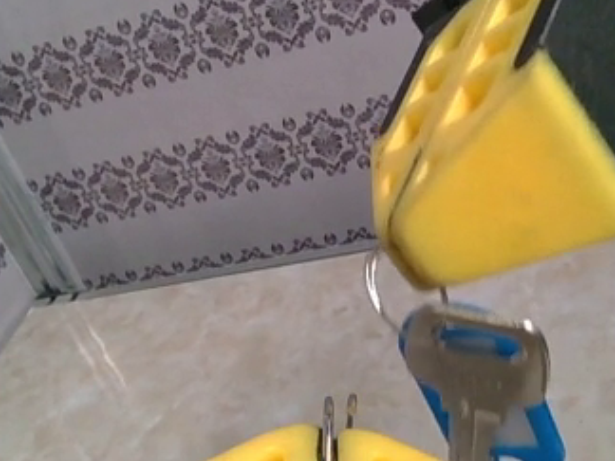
Judging by eye, the spot at pixel [304, 433] is 0.090 m from the camera.
Judging by eye, the spot at pixel [215, 196] is 0.779 m from the camera.
Judging by eye, the key seen at [486, 405] is 0.138 m from the camera.
Judging by eye, the spot at pixel [585, 52] is 0.121 m from the camera.
Judging by eye, the spot at pixel [61, 365] is 0.677 m from the camera.
Judging by eye, the spot at pixel [336, 202] is 0.755 m from the camera.
